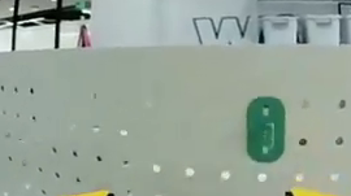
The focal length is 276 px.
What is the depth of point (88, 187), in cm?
20.9
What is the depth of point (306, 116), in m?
0.169
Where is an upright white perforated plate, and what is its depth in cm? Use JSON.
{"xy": [168, 174], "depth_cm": 19.1}
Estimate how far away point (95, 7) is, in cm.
265.3
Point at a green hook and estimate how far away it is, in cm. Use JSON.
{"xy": [267, 128], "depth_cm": 17.4}
